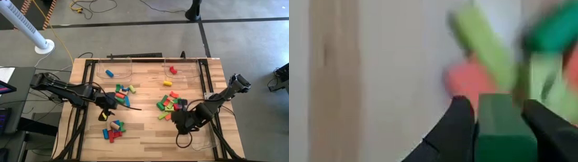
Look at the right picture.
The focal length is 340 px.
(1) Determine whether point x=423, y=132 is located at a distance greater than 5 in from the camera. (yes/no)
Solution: yes
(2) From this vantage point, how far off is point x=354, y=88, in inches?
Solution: Depth: 11.0 in.
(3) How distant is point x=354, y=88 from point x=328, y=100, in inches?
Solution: Best guess: 0.9 in.
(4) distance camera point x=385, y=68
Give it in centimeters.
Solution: I'd say 28.2 cm.
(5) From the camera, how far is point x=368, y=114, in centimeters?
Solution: Depth: 28.0 cm.
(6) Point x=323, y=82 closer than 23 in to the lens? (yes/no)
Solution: yes
